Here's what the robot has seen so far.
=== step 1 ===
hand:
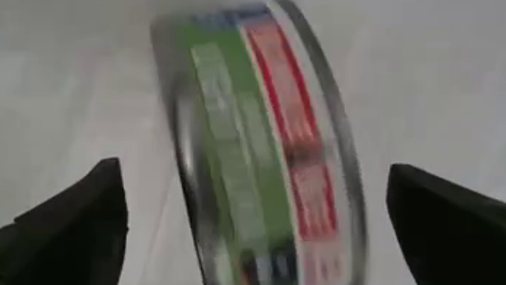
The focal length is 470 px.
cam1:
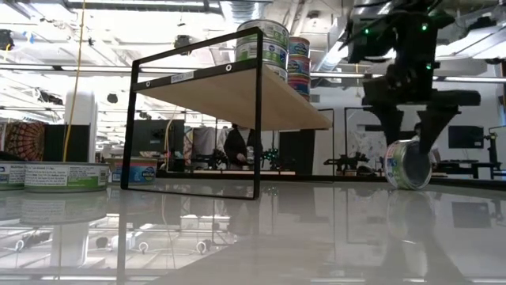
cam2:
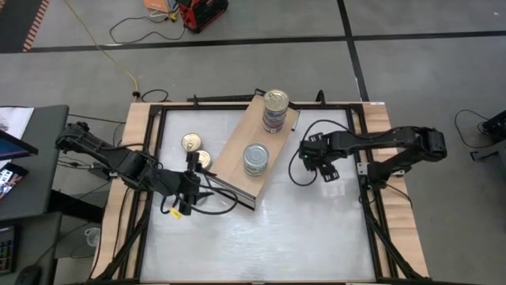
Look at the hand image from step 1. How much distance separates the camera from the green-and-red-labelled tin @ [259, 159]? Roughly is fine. ~9 cm
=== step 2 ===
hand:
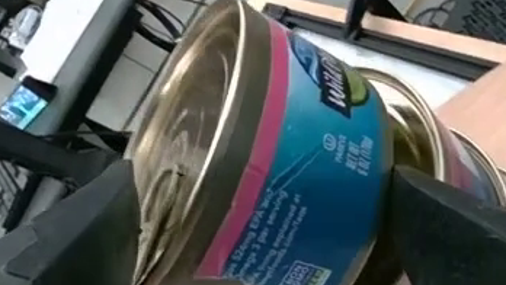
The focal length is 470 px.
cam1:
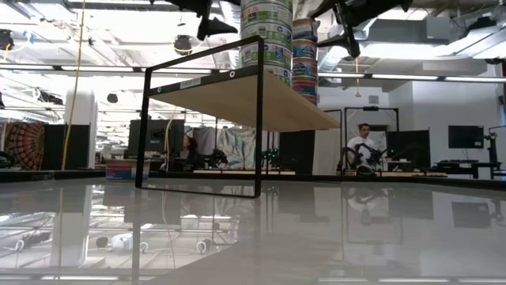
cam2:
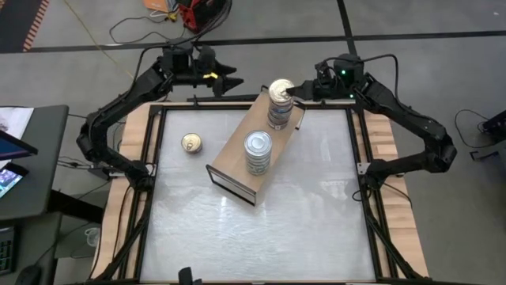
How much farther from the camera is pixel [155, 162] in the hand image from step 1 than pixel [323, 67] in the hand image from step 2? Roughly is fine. 7 cm
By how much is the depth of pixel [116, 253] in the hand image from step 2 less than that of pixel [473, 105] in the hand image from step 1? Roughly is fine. 11 cm
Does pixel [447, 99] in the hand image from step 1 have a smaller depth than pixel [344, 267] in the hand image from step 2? Nope
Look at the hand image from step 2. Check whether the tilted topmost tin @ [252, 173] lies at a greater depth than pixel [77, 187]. Nope
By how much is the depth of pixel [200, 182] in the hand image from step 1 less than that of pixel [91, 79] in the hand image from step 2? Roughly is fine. 86 cm
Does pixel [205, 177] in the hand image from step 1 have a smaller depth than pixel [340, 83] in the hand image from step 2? Yep
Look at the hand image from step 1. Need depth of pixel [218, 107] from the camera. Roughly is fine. ~9 cm
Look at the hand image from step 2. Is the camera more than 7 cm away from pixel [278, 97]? Yep
